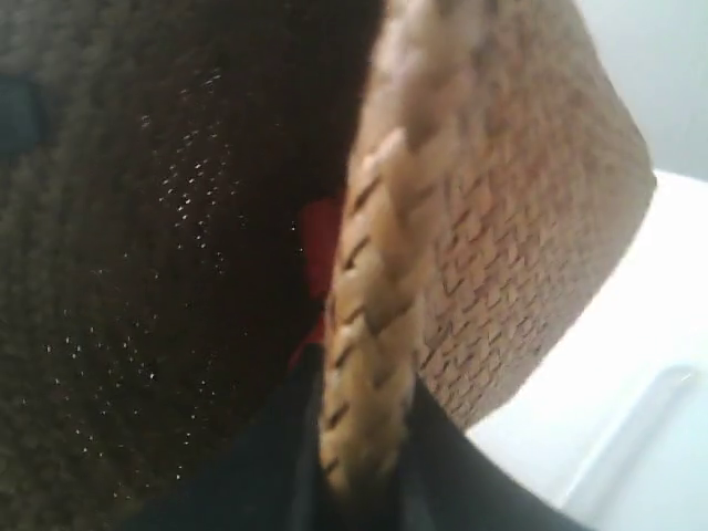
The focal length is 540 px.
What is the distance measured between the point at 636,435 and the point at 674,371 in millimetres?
64

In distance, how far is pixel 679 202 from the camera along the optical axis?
1.745 ft

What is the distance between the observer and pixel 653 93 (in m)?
0.648

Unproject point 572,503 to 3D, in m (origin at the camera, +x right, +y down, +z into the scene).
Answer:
(0.147, 0.176, 0.369)

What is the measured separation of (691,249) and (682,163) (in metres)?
0.121

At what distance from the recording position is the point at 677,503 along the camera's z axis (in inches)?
14.05

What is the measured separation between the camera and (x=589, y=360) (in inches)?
17.29

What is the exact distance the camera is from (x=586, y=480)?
1.240ft

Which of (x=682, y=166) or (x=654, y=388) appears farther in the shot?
(x=682, y=166)

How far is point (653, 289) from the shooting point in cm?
47.2

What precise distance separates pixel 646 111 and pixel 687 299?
26.8cm

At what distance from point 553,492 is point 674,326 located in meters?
0.173

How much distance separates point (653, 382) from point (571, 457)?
0.090 metres

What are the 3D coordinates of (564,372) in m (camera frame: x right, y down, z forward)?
(0.168, 0.104, 0.436)

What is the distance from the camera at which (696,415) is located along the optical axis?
1.290 feet

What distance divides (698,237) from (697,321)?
3.79 inches

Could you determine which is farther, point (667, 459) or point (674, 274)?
point (674, 274)

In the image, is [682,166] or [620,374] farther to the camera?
[682,166]

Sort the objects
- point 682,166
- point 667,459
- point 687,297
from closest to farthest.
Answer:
point 667,459, point 687,297, point 682,166

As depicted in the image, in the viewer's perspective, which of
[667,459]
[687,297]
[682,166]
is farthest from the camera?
[682,166]

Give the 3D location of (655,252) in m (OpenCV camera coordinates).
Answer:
(0.273, 0.010, 0.497)

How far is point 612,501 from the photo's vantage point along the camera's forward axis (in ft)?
1.200

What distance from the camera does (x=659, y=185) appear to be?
21.78 inches
